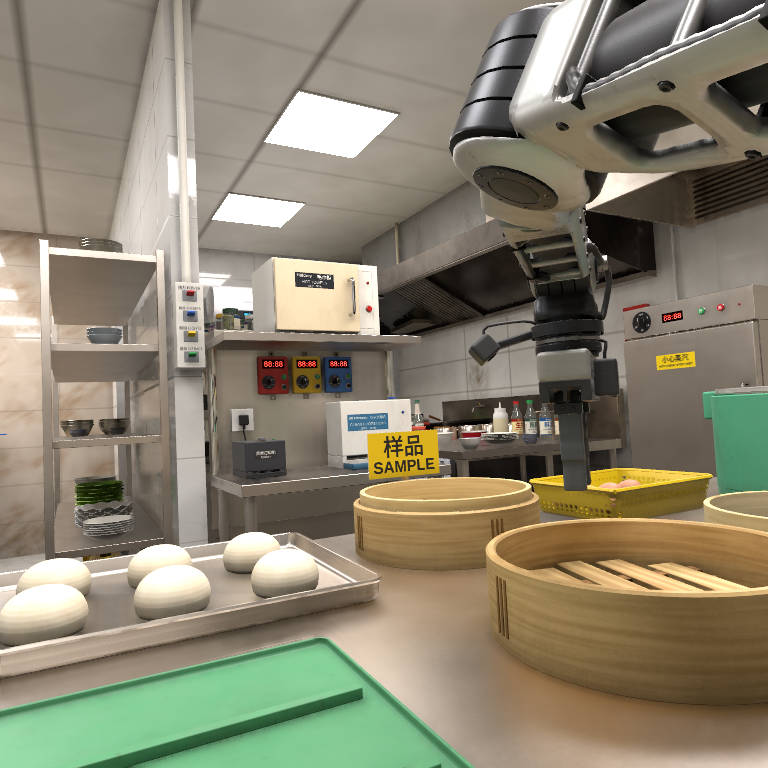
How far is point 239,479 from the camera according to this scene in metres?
1.963

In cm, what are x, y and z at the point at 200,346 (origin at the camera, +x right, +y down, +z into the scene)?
(-66.3, -13.6, 210.1)

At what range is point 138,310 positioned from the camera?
313.2cm

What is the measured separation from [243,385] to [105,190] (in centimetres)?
267.7

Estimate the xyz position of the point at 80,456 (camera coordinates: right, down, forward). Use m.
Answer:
(-2.564, 0.613, 4.912)

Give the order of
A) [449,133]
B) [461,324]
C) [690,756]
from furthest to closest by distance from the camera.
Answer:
1. [461,324]
2. [449,133]
3. [690,756]

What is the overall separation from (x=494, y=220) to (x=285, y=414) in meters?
1.899

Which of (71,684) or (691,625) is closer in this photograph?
(691,625)

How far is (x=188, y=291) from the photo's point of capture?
81.24 inches

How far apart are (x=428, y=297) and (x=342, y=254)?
4.395 feet

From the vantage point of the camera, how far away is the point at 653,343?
2865 millimetres

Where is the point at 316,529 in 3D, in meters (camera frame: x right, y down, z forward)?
(-0.278, 0.599, 2.395)

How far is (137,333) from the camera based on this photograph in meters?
3.198

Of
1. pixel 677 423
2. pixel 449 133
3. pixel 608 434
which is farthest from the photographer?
pixel 608 434

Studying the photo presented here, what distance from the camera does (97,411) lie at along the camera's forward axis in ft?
16.394

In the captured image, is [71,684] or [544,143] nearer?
[544,143]

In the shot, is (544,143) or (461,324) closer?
(544,143)

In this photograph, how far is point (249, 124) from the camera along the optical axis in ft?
10.705

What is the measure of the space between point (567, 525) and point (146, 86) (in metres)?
2.843

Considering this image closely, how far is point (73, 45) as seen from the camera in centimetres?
251.8

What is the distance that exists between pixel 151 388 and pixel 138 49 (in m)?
1.504

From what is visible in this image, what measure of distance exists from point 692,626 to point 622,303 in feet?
12.454

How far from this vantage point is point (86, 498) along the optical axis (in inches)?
108.64
